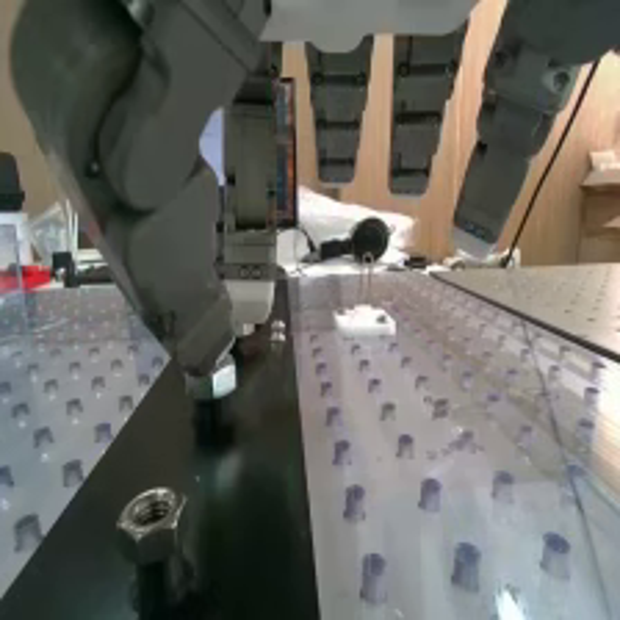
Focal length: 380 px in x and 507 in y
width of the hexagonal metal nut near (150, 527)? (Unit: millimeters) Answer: Roughly 13 mm.
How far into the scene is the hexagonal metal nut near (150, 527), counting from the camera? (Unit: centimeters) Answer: Estimated at 8 cm.
